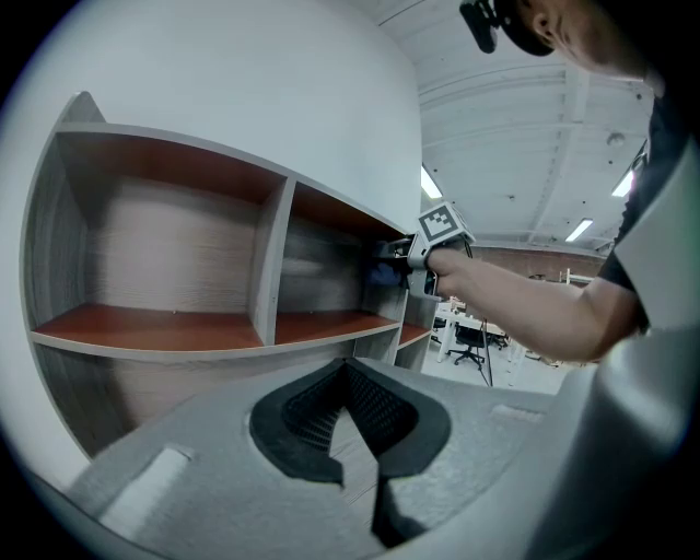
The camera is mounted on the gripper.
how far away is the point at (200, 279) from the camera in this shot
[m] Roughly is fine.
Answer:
0.22m.
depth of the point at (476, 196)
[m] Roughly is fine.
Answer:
2.54m.
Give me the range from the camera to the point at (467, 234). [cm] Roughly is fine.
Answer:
22cm.
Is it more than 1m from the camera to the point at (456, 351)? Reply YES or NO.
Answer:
YES.
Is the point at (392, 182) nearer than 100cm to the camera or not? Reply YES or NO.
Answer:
YES.
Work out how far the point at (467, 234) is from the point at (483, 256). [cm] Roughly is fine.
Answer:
559cm.
